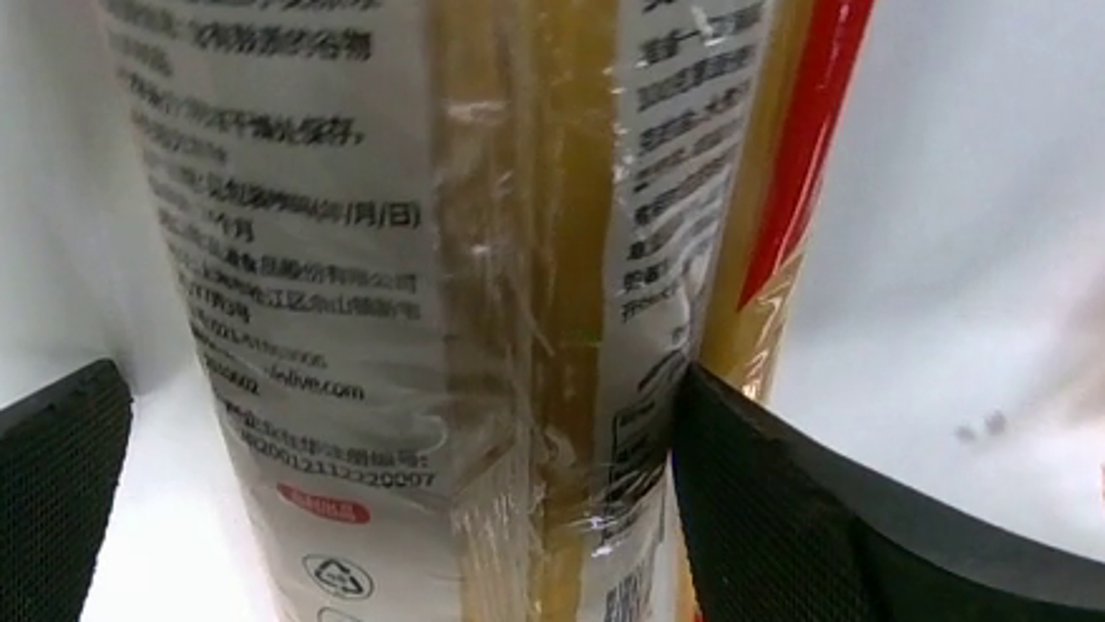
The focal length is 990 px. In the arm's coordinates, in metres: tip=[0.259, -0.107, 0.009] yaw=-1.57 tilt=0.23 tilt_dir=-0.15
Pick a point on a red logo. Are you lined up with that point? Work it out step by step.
Red logo: at (333, 507)
Going straight down, the gripper lands at: (390, 374)
Error right in the picture ≈ -0.007 m
Error up in the picture ≈ 0.001 m
Picture right, in the arm's axes = (cos(yaw), sin(yaw)) = (cos(-1.57), sin(-1.57)) = (0.001, -1.000)
Picture up, in the arm's axes = (-sin(yaw), cos(yaw)) = (1.000, 0.001)
Move = error right × picture right + error up × picture up = -0.007 × (0.001, -1.000) + 0.001 × (1.000, 0.001) = (0.001, 0.007) m
Target = tip + move = (0.259, -0.107) + (0.001, 0.007) = (0.260, -0.100) m
Distance to move = √(0.001² + 0.007²) = 0.007 m
Lined up (within 0.02 m)? 0.007 < 0.02, so yes
